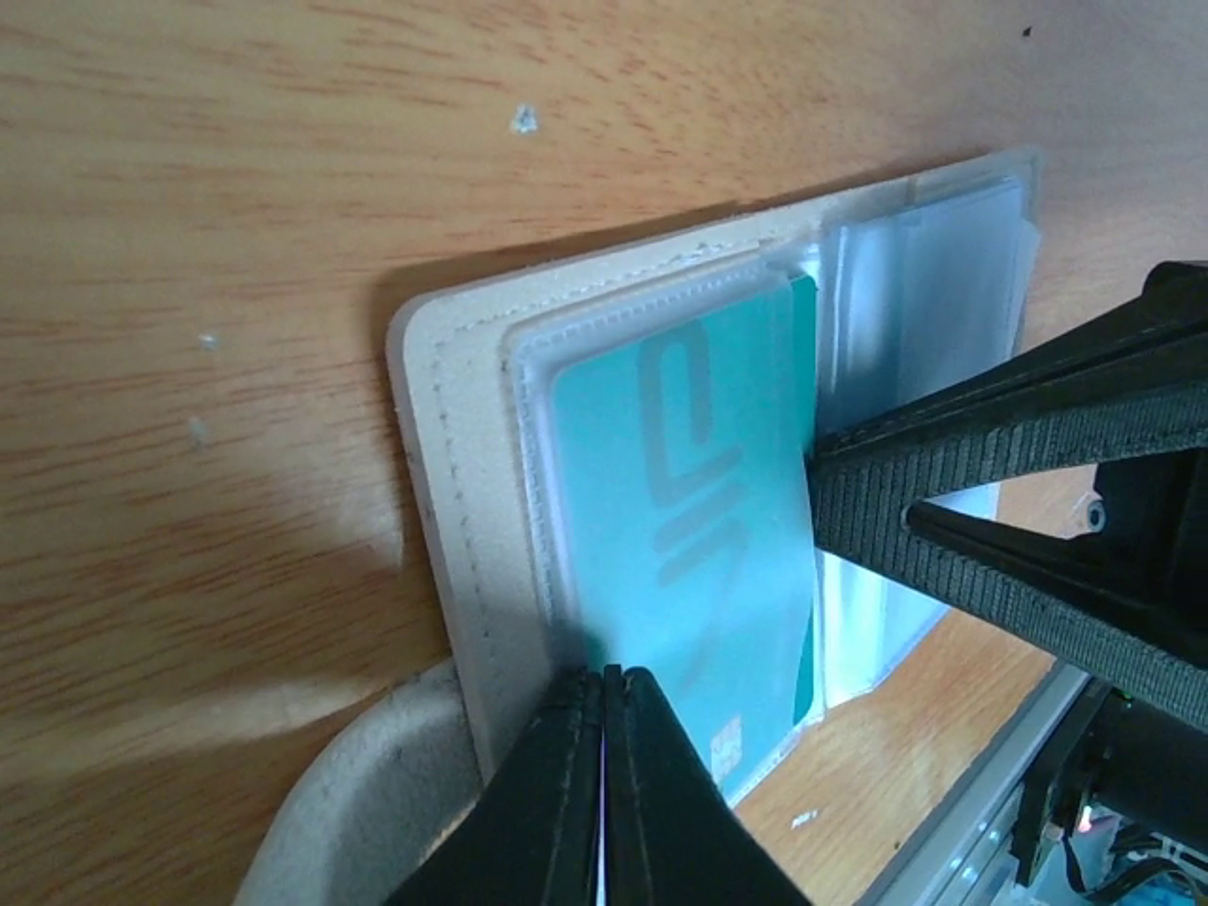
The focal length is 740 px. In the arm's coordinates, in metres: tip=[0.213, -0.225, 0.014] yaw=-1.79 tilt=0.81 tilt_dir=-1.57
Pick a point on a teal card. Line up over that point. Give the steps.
Teal card: at (682, 429)
Going straight down, the gripper lands at: (596, 705)
Offset right in the image ≈ 0.017 m
Offset up in the image ≈ 0.035 m
Image right, in the arm's axes = (cos(yaw), sin(yaw)) = (cos(-1.79), sin(-1.79)) = (-0.217, -0.976)
Image up, in the arm's axes = (-sin(yaw), cos(yaw)) = (0.976, -0.217)
Move = offset right · image right + offset up · image up = 0.017 · (-0.217, -0.976) + 0.035 · (0.976, -0.217) = (0.030, -0.024) m
Target = tip + move = (0.213, -0.225) + (0.030, -0.024) = (0.243, -0.249) m
Length of the move = √(0.030² + (-0.024)²) = 0.038 m
Lined up before the move (within 0.02 m)? 0.038 ≥ 0.02, so no
